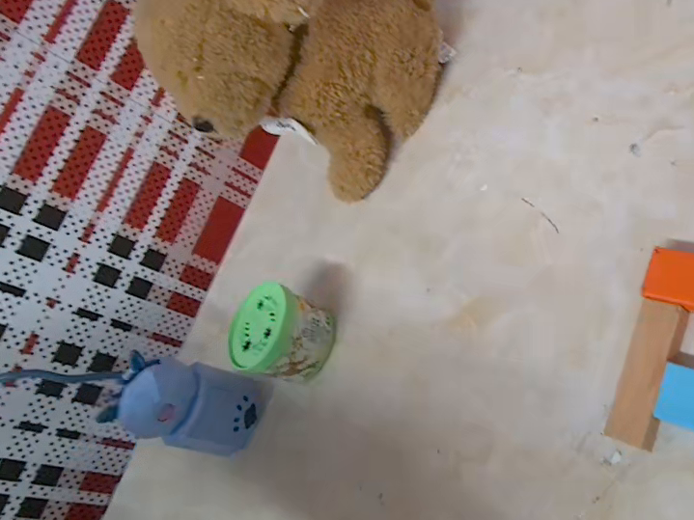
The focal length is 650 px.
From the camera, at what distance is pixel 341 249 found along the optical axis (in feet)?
1.947

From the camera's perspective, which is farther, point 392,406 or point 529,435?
point 392,406

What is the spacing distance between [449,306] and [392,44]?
8.50 inches

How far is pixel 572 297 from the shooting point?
0.392m

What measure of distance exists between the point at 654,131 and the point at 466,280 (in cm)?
16.5

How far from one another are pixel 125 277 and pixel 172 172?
114 millimetres

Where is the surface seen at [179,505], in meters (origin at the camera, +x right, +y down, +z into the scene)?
(-0.133, 0.196, 0.625)

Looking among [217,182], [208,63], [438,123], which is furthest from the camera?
[217,182]

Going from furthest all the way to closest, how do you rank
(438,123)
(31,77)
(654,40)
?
1. (31,77)
2. (438,123)
3. (654,40)

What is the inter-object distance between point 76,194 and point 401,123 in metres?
0.345

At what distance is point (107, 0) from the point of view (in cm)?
72.0

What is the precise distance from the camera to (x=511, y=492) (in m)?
0.378

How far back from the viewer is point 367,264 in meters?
0.558

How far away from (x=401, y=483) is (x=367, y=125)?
0.280 m

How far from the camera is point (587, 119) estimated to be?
435 millimetres

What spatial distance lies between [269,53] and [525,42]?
0.200 m

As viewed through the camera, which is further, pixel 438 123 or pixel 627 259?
pixel 438 123

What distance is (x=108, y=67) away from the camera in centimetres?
73.0

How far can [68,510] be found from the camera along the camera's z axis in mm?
781

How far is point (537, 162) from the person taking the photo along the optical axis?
17.98 inches

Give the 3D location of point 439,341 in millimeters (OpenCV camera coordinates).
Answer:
(69, 54, 465)

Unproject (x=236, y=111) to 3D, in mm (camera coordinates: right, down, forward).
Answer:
(-75, -106, 533)
